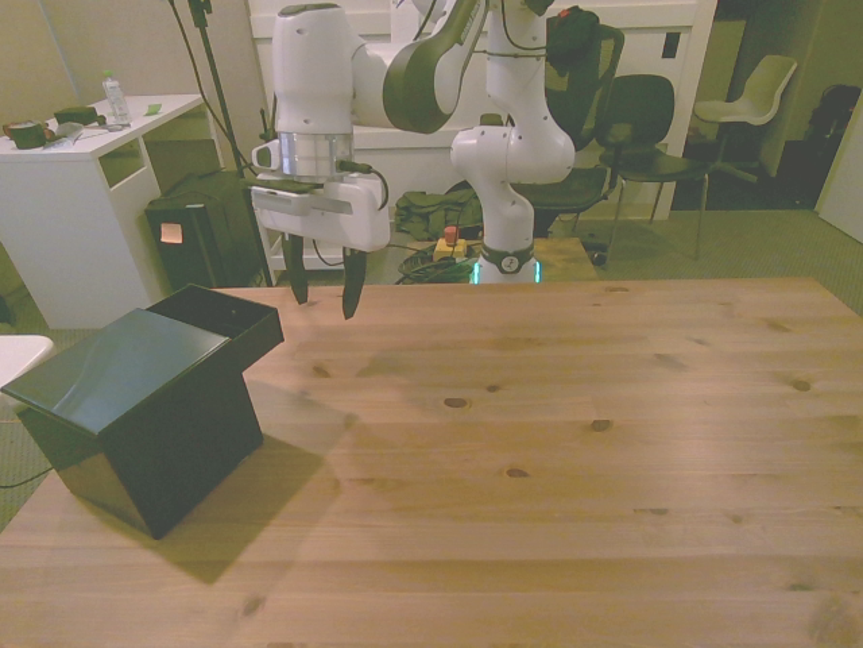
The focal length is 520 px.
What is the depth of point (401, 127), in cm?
62.1
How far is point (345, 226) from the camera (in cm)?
60.5
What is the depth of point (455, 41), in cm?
60.6
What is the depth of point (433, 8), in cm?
71.0
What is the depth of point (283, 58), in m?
0.547
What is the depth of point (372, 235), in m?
0.589
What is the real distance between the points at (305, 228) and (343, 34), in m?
0.218
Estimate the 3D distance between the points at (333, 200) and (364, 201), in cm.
5.0
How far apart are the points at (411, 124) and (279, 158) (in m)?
0.156
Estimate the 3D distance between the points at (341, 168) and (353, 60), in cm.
12.8
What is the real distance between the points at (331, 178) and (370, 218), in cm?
6.9
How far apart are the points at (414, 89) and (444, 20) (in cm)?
11.6
